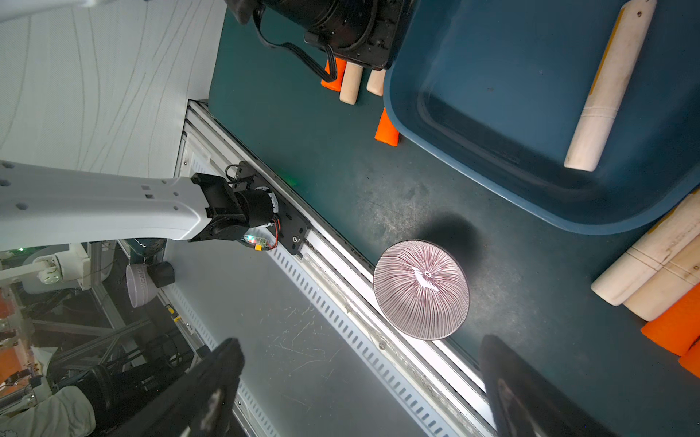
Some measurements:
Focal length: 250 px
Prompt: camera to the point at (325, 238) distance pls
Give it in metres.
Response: 0.413 metres.

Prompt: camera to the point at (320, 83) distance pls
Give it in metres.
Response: 0.378 metres.

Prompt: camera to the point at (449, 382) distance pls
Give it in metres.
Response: 0.335 metres.

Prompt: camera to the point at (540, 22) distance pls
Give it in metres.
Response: 0.237 metres.

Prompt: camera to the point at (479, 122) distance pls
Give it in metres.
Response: 0.272 metres.

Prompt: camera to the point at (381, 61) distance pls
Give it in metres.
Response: 0.217 metres.

